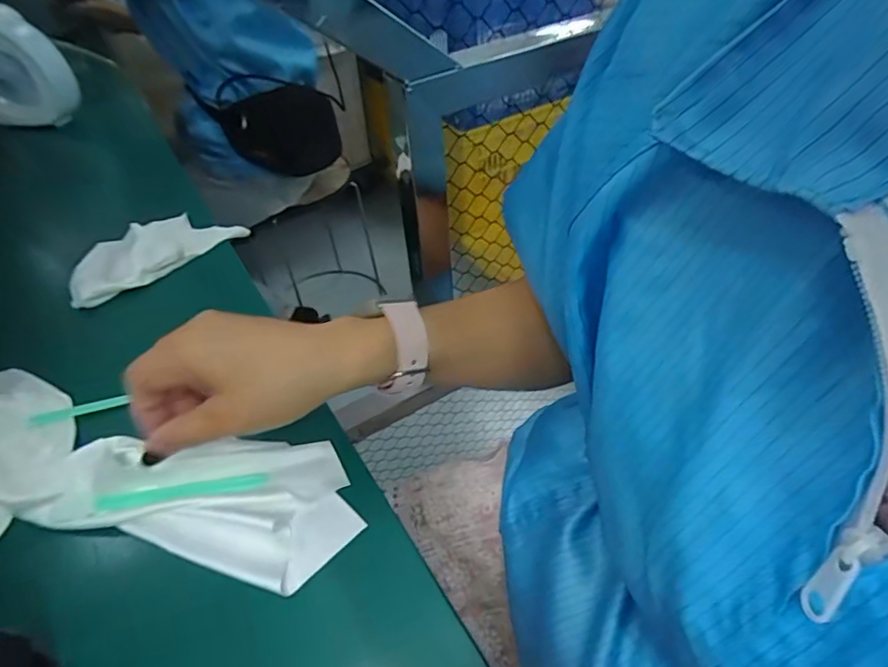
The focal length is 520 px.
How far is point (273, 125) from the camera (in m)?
0.988
